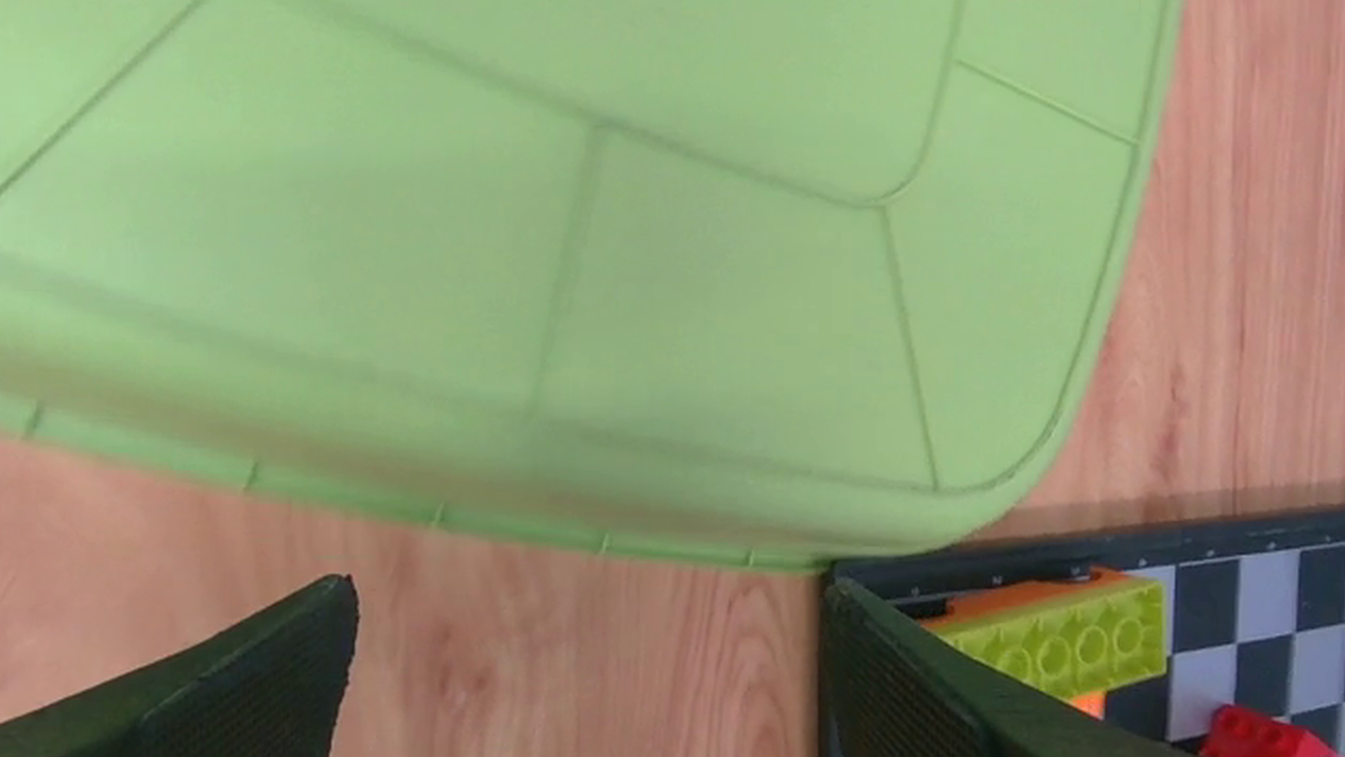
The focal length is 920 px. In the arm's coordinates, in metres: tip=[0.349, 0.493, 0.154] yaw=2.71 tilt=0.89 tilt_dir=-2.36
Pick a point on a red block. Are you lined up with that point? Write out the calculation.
Red block: at (1265, 747)
Where the gripper would land if lowered straight down: (433, 527)
Error right in the picture ≈ 0.307 m
Error up in the picture ≈ -0.092 m
Picture right, in the arm's axes = (cos(yaw), sin(yaw)) = (cos(2.71), sin(2.71)) = (-0.908, 0.418)
Picture up, in the arm's axes = (-sin(yaw), cos(yaw)) = (-0.418, -0.908)
Move = error right * picture right + error up * picture up = 0.307 * (-0.908, 0.418) + (-0.092) * (-0.418, -0.908) = (-0.240, 0.212) m
Goal = tip + move = (0.349, 0.493) + (-0.240, 0.212) = (0.109, 0.705) m
Distance to move = sqrt((-0.240)^2 + 0.212^2) = 0.320 m
Lined up (within 0.02 m)? 0.320 >= 0.02, so no
